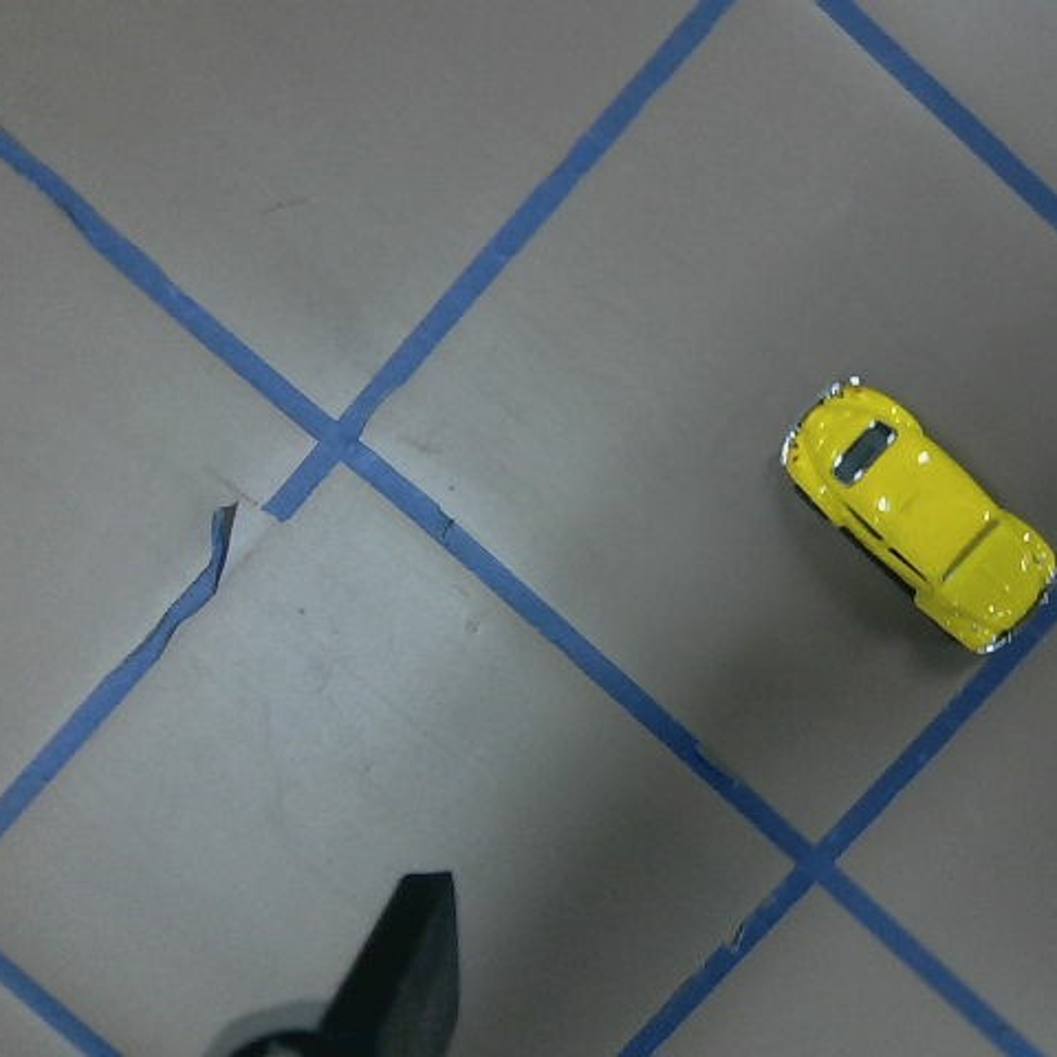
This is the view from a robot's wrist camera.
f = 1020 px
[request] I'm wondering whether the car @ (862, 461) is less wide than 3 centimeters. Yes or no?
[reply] No.
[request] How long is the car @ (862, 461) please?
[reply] 10.8 centimeters.
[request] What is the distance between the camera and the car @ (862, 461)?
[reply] 35.7 centimeters.
